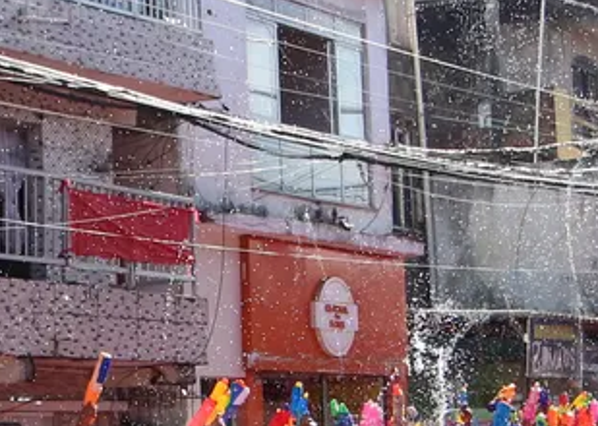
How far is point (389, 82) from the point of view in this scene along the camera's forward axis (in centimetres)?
2452

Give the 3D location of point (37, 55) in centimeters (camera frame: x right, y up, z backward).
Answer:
(-232, 140, -1613)

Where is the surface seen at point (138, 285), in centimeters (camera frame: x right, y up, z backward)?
(-161, -73, -1800)

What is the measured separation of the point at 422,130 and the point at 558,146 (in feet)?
11.3

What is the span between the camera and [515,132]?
28.4 m

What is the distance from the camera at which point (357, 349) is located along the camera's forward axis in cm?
2118

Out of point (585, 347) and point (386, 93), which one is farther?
point (585, 347)

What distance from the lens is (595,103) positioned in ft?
95.5

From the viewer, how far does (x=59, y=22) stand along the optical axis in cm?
1635

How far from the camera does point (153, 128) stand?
61.7 ft

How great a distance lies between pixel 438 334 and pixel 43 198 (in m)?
10.2

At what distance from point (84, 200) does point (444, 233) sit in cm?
1120

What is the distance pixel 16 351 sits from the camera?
1560 cm

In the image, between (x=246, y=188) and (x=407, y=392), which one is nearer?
(x=246, y=188)

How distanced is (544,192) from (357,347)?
29.4 feet

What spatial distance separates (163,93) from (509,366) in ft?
33.2

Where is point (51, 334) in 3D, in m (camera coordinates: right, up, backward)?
(-2.21, -1.08, -16.02)

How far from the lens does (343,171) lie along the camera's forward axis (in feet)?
71.0

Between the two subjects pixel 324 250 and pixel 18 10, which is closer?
pixel 18 10

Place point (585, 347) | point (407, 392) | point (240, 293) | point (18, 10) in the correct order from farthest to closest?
point (585, 347) > point (407, 392) > point (240, 293) > point (18, 10)

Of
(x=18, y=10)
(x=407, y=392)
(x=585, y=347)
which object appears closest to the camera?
(x=18, y=10)

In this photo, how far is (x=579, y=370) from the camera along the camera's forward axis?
27262 mm

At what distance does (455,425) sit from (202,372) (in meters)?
4.07
